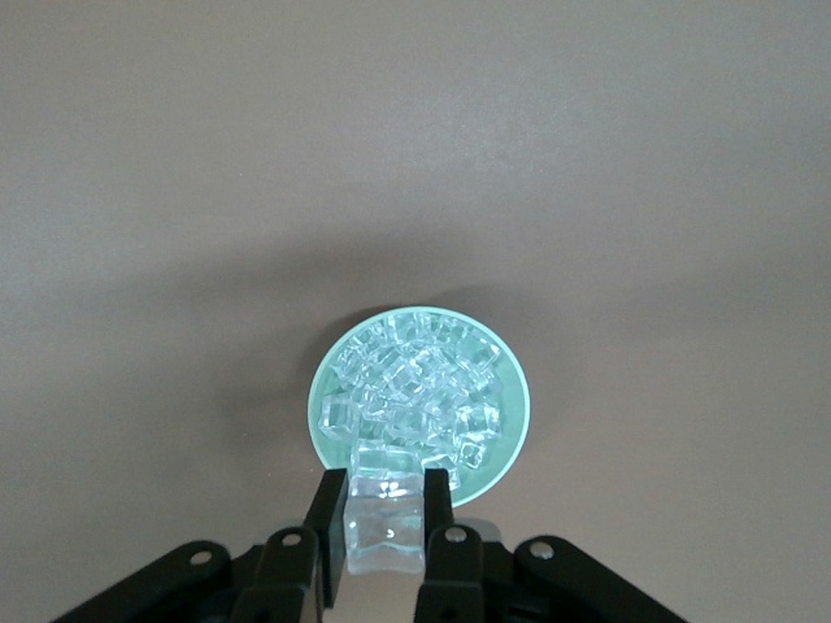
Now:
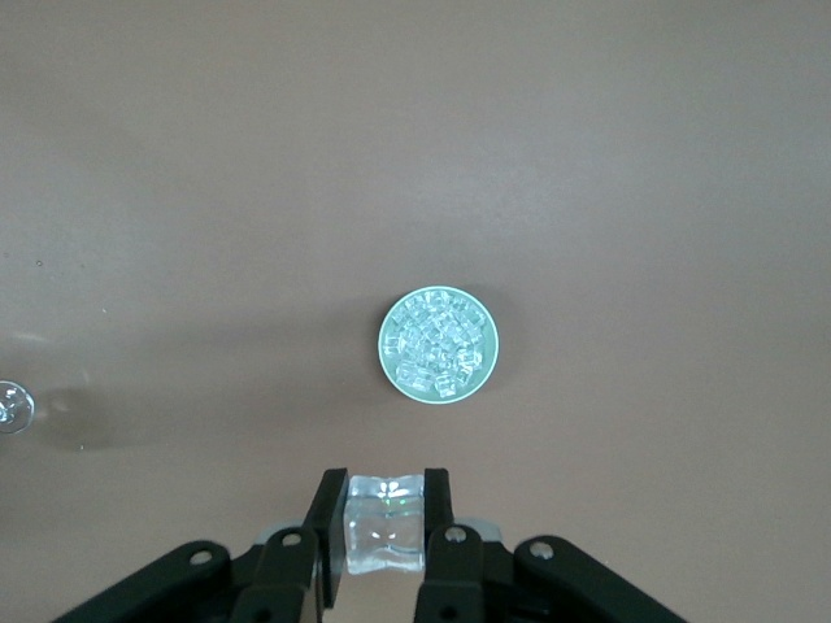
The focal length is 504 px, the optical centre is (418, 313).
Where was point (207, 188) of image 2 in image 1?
out of view
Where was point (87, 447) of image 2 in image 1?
out of view
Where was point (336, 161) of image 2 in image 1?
[189, 86]
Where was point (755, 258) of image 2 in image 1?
out of view
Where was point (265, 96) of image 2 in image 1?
out of view
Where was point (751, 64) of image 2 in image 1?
out of view
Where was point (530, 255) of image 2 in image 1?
[565, 223]
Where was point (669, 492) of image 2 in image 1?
[807, 571]
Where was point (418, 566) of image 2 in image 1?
moved
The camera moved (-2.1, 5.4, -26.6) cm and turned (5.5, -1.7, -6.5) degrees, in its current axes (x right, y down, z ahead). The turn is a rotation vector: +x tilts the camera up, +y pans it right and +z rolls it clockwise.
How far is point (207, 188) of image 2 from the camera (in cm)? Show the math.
Match in image 1: out of view, so can't triangulate
Estimated depth ~ 59.3 cm
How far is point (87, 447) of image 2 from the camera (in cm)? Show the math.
Match in image 1: out of view, so can't triangulate
Estimated depth ~ 63.5 cm
